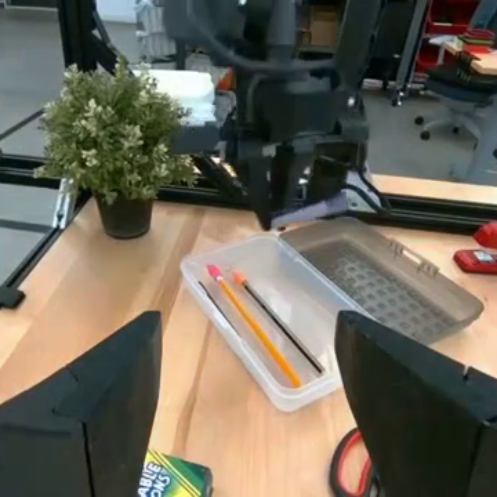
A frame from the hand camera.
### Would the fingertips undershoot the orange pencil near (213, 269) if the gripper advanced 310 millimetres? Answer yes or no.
yes

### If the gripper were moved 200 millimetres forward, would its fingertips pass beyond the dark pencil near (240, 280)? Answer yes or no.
no

